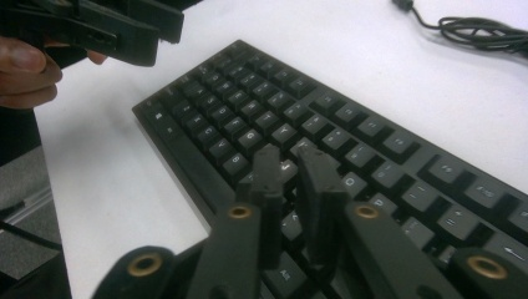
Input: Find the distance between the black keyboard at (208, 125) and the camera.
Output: 206 mm
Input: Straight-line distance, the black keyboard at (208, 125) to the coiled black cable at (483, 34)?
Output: 245 mm
